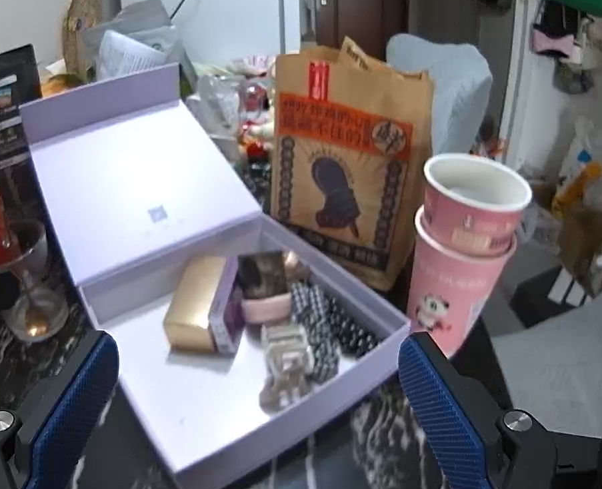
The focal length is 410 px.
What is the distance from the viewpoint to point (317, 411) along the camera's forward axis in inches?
11.60

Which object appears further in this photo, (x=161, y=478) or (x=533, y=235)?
(x=533, y=235)

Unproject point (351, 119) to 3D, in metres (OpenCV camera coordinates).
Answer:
(0.048, -0.115, 0.367)

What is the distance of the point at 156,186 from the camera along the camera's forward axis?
0.443 meters

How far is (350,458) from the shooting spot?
0.291 meters

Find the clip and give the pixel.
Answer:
[287,360]

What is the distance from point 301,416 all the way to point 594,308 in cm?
70.1

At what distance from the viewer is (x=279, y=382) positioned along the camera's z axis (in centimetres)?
32.1

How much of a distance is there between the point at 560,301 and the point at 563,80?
43.95 inches

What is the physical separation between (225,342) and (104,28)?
2.002 feet

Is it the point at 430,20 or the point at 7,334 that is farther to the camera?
the point at 430,20

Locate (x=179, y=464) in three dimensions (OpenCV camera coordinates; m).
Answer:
(-0.089, 0.172, 0.276)

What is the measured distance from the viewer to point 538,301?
1271mm

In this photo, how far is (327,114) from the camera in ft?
1.235

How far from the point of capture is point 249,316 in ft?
1.220

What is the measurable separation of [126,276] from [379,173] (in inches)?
10.61

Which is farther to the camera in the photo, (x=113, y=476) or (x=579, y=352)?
(x=579, y=352)

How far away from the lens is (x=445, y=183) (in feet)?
1.064
